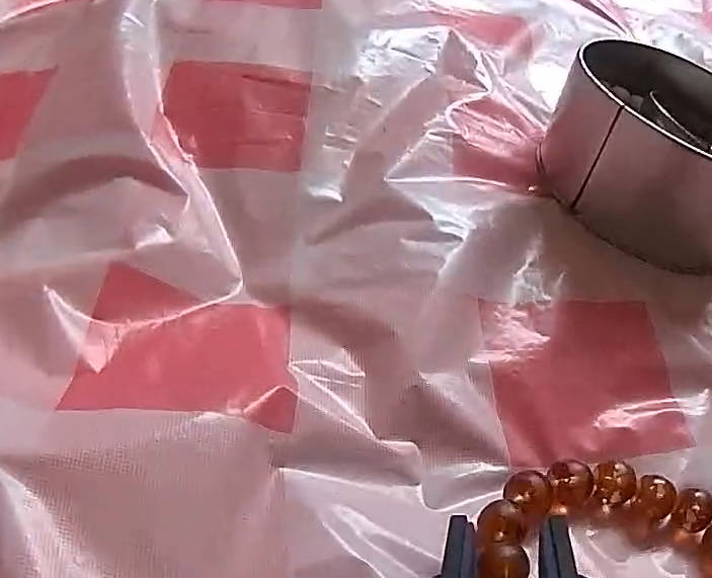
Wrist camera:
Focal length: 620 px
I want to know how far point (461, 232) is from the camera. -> Approximately 201 millimeters.
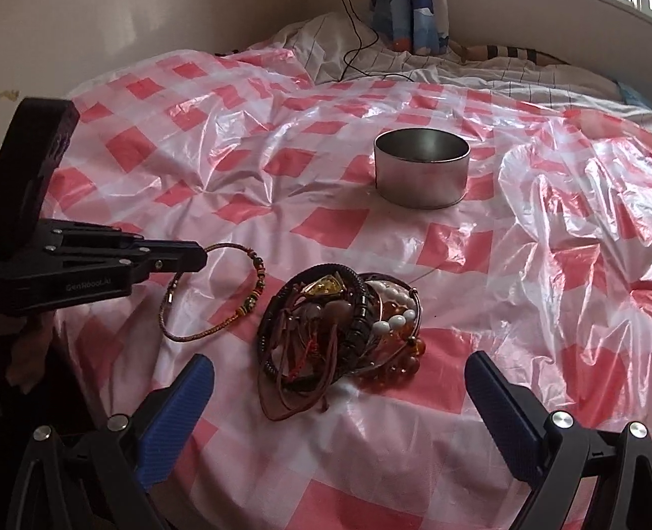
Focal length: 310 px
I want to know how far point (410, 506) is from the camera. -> Approximately 105 millimeters.
